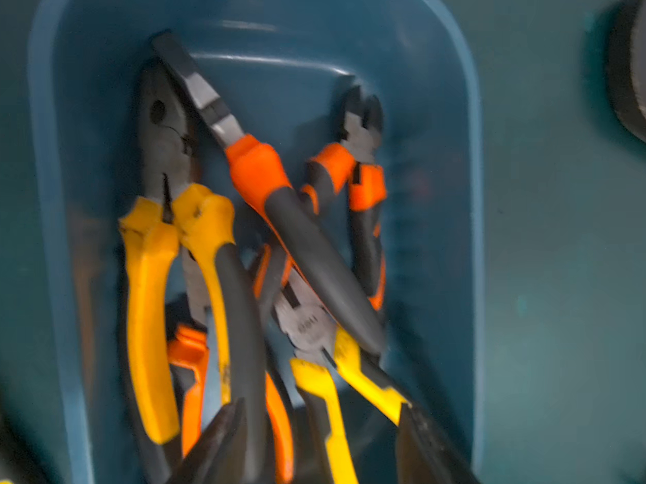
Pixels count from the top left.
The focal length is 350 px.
Depth estimate for the spot at pixel (x=227, y=24), please. No need to be exact. Use a full sentence.
From where the picture was taken, the spot at pixel (x=227, y=24) is about 15 centimetres away.
Camera-to-spot at pixel (x=507, y=142) range? No need to be exact. Use a full sentence.
The camera is separated from the spot at pixel (x=507, y=142) by 25 centimetres.
Is it the spot at pixel (x=438, y=233) or the spot at pixel (x=314, y=245) that's farther from the camera? Use a full sentence.
Of the two, the spot at pixel (x=438, y=233) and the spot at pixel (x=314, y=245), the farther is the spot at pixel (x=438, y=233).
What's the distance to the spot at pixel (x=443, y=316) from the camera position? No need to be exact. Use a full sentence.
The spot at pixel (x=443, y=316) appears at a camera distance of 18 centimetres.
Need depth of the spot at pixel (x=554, y=233) from the camera. No need to be exact. Use a full sentence.
Relative to the camera, the spot at pixel (x=554, y=233) sits at a depth of 27 centimetres.
How far does the spot at pixel (x=39, y=304) lie from the point of view of this shot? No need to be exact. Use a full sentence.
The depth at the spot at pixel (x=39, y=304) is 16 centimetres.
how far the spot at pixel (x=39, y=304) from the spot at pixel (x=314, y=245)
No need to be exact. Use a full sentence.
As the crow flies, the spot at pixel (x=39, y=304) to the spot at pixel (x=314, y=245) is 13 centimetres.
